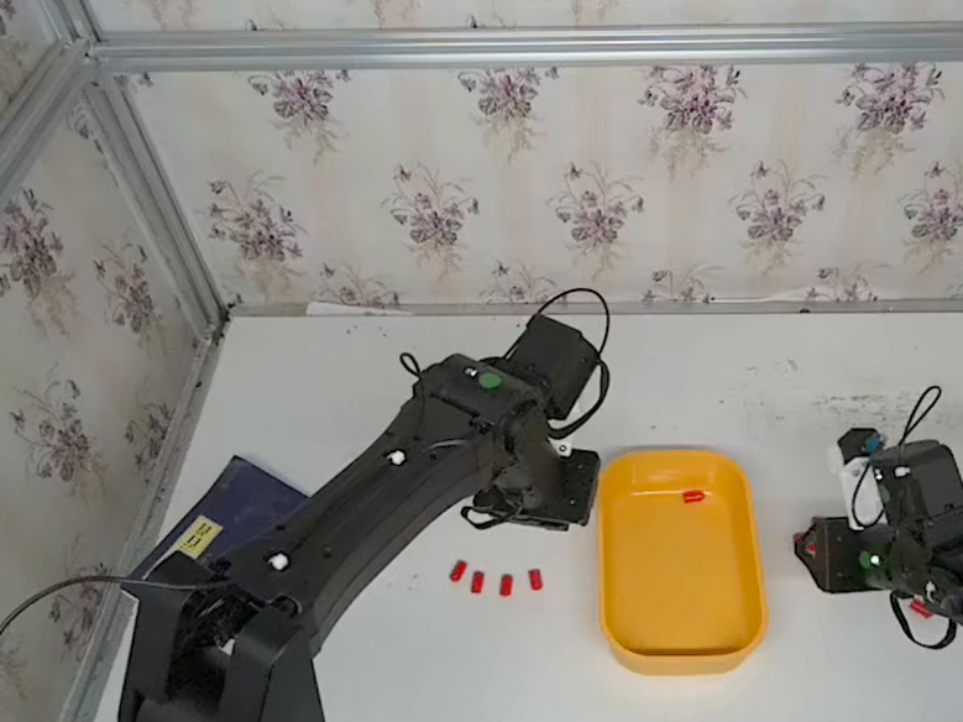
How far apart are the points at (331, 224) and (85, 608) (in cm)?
52.9
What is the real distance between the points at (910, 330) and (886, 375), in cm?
10.0
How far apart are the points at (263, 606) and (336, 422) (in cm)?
67.2
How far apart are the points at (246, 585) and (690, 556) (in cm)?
58.6
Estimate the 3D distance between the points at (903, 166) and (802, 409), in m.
0.325
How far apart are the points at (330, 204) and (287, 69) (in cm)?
17.8
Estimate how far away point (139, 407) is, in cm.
109.8
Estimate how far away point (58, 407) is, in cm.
94.5
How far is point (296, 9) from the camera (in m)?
0.954
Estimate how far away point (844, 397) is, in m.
1.136
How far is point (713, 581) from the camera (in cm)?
96.6
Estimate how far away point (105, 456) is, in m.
1.023
